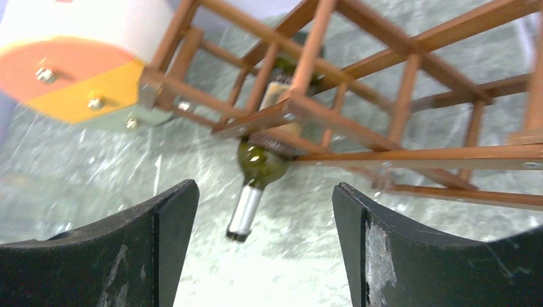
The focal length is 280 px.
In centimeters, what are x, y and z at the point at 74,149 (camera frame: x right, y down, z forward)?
(-45.1, -0.6, 61.4)

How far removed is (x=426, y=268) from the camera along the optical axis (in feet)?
0.182

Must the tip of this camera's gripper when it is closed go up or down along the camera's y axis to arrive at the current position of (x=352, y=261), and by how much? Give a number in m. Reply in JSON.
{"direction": "down", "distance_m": 0.025}

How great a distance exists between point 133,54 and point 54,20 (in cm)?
9.0

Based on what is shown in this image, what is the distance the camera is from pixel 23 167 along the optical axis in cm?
65.2

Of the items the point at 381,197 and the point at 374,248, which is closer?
the point at 374,248

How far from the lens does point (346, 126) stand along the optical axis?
22.5 centimetres

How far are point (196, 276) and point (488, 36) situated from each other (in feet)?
1.879

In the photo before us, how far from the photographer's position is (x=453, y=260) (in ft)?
0.156

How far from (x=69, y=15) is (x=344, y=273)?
0.481 meters

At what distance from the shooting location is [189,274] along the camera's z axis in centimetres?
44.2

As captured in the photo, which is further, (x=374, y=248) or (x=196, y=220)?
(x=196, y=220)

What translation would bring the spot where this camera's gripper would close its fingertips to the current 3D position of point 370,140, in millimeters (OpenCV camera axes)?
(86, -29, 88)

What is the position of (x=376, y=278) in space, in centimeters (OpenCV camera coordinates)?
(3.0, 3.8, 8.4)

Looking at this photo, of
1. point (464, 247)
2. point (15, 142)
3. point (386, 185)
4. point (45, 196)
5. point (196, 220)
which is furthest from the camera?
point (15, 142)

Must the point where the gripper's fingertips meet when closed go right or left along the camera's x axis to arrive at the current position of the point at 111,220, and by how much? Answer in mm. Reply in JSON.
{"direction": "left", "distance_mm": 49}

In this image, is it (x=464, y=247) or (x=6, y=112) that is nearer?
(x=464, y=247)

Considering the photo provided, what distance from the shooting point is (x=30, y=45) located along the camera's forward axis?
32.9 cm

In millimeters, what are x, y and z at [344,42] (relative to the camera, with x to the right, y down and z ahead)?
(118, -189, 477)

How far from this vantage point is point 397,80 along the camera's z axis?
0.415m

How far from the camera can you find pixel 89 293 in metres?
0.065

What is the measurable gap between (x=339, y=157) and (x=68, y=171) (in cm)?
60.1

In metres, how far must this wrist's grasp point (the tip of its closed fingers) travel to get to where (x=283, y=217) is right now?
0.285

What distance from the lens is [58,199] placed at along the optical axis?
583 mm

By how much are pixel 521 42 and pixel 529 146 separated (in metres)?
0.340

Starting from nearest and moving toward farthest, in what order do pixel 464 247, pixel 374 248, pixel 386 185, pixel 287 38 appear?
pixel 464 247 < pixel 374 248 < pixel 287 38 < pixel 386 185

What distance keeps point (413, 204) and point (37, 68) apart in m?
0.529
